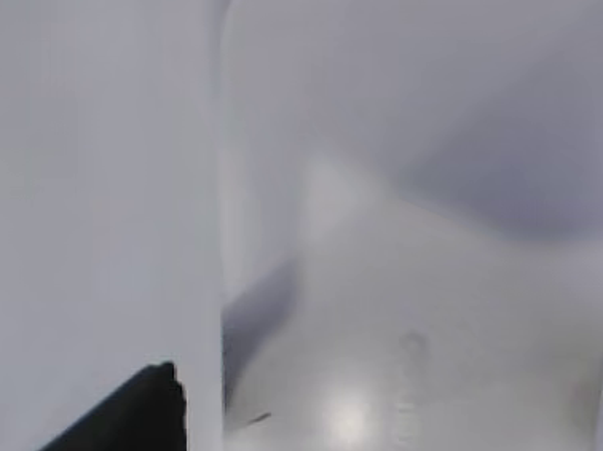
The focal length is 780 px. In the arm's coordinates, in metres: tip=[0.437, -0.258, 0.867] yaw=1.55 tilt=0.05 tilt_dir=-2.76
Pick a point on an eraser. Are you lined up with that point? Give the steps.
Eraser: pixel (423, 292)
Spot straight below the gripper: (394, 383)
Gap right in the image ~ 0.005 m
Gap up in the image ~ 0.015 m
Image right, in the arm's axes = (cos(yaw), sin(yaw)) = (cos(1.55), sin(1.55)) = (0.021, 1.000)
Image up, in the arm's axes = (-sin(yaw), cos(yaw)) = (-1.000, 0.021)
Move = gap right * image right + gap up * image up = 0.005 * (0.021, 1.000) + 0.015 * (-1.000, 0.021) = (-0.015, 0.005) m
New position = tip + move = (0.437, -0.258) + (-0.015, 0.005) = (0.422, -0.253) m
Distance to move = sqrt((-0.015)**2 + 0.005**2) = 0.016 m
Lined up (within 0.02 m)? 0.016 < 0.02, so yes
